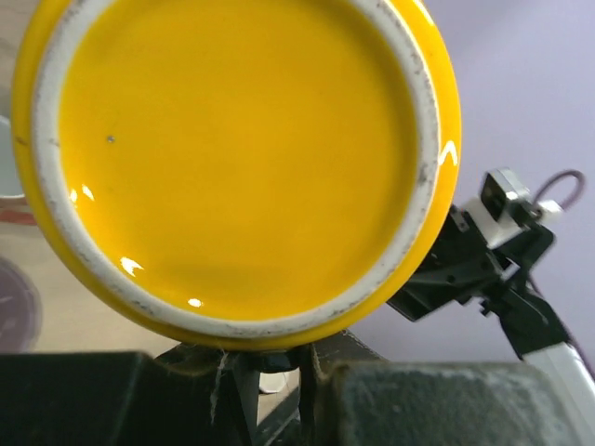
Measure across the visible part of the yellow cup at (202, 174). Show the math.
Actual size ≈ 8.7 cm
Opposite edges: (21, 174), (456, 174)
Size in the image = 456 - 21 = 435 px
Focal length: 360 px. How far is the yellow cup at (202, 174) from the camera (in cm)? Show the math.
Depth = focal length · actual size / size in the image = 360 · 8.7 / 435 = 7.2 cm
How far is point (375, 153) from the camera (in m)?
0.07
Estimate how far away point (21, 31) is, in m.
0.42
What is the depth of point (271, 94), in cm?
7.3
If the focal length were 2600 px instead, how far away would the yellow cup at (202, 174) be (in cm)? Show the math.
Depth = focal length · actual size / size in the image = 2600 · 8.7 / 435 = 52.0 cm
